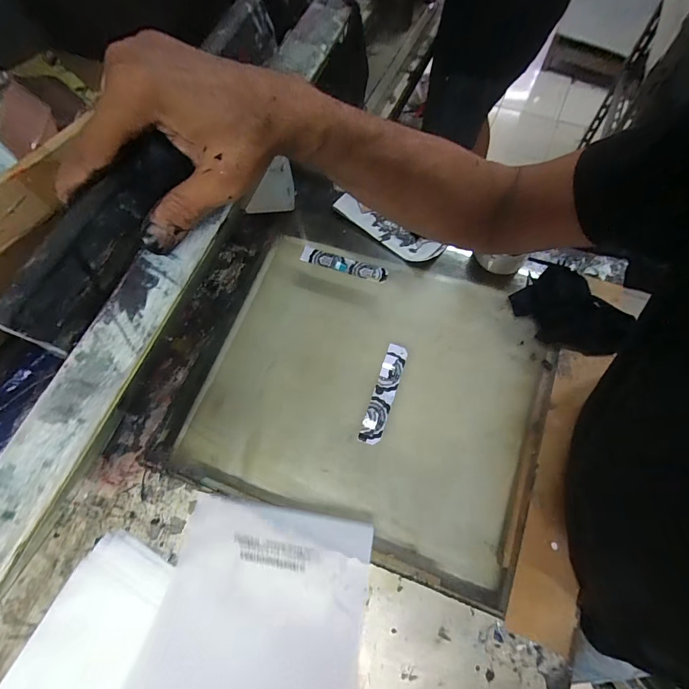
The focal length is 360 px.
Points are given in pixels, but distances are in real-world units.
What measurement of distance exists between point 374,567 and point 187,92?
1.708ft

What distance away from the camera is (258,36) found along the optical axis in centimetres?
27.5

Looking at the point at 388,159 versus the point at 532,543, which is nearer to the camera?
the point at 388,159

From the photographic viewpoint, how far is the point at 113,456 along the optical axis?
53.3 centimetres

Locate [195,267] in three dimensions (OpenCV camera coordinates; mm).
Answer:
(-92, -47, 224)

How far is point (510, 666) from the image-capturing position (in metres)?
0.426

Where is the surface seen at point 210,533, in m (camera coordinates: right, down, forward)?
(-0.182, 0.256, 0.490)

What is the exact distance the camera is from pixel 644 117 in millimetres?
925

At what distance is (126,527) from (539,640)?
1.796ft

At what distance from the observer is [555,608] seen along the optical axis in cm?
44.3

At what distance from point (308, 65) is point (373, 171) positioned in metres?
0.105

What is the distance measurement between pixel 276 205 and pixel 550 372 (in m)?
0.544

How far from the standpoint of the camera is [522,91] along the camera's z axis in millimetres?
1669

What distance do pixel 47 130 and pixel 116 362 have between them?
1.449 feet

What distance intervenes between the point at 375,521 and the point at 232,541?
200 mm

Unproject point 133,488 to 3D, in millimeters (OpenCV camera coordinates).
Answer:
(-301, 206, 517)

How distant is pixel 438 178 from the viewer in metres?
0.291

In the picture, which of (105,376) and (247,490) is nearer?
(105,376)

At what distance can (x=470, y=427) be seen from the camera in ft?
1.847

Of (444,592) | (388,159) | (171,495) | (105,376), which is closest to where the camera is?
(105,376)

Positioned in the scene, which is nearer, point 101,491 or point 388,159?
point 388,159

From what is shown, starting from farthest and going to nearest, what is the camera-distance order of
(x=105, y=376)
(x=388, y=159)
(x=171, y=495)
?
(x=171, y=495)
(x=388, y=159)
(x=105, y=376)

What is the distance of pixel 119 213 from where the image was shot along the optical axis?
0.215 m
